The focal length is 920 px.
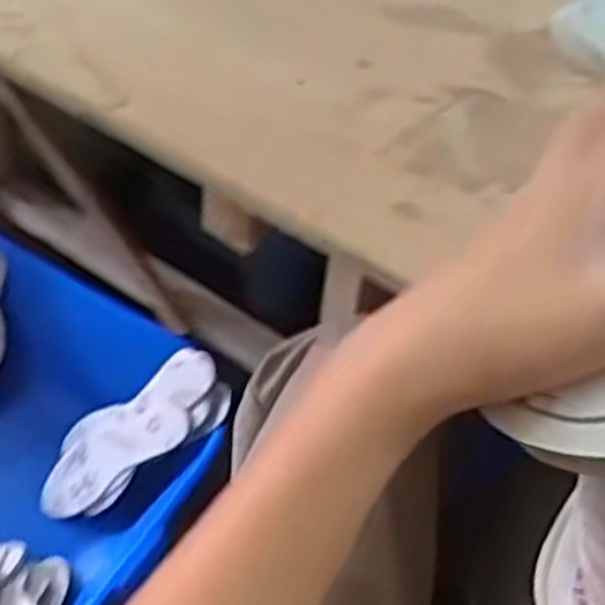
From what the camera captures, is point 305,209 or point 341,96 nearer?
point 305,209

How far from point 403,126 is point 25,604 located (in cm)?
63.6

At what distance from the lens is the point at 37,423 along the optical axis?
1177mm

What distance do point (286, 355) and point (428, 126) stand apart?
8.14 inches

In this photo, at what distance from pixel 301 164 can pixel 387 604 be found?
0.253 m

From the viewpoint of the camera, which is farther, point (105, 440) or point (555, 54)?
point (105, 440)

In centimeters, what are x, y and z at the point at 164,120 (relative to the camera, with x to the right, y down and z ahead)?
(-8.3, -10.9, 55.2)

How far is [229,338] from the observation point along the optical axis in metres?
1.071

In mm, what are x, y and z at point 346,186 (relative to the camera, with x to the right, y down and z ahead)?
(24, -65, 530)

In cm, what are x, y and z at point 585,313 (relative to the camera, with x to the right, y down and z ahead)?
(8.3, 0.3, 28.4)

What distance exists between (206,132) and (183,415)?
0.524 meters

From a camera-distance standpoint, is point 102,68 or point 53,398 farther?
point 53,398

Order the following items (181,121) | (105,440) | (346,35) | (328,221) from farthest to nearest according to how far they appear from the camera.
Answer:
1. (105,440)
2. (346,35)
3. (181,121)
4. (328,221)

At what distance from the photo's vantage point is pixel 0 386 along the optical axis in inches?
46.31

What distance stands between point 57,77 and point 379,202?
0.712ft

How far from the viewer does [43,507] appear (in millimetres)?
1079

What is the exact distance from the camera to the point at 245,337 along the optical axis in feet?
3.504

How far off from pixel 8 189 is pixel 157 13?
0.610 metres

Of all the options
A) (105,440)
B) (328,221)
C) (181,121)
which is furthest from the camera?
(105,440)

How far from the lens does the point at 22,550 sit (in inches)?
41.16

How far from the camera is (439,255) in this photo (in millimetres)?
492

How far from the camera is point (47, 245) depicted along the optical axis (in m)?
1.143

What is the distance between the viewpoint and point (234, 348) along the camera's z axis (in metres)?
1.072
